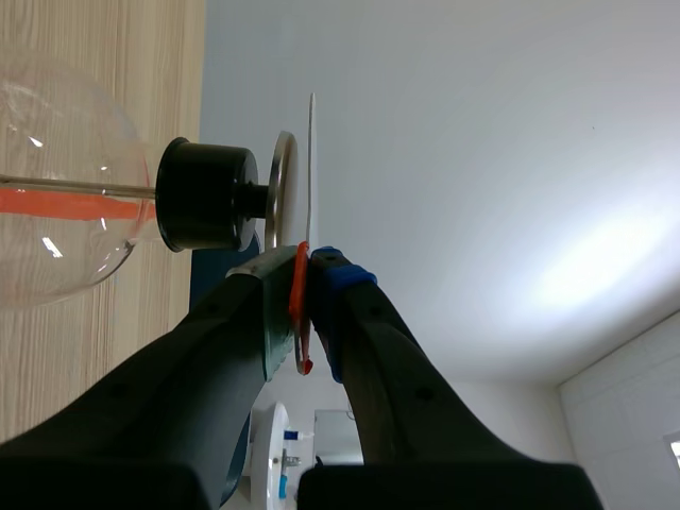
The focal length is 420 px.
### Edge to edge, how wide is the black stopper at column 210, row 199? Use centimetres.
Approximately 3.5 cm.

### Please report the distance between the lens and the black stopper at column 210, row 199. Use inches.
Looks like 5.2 in.

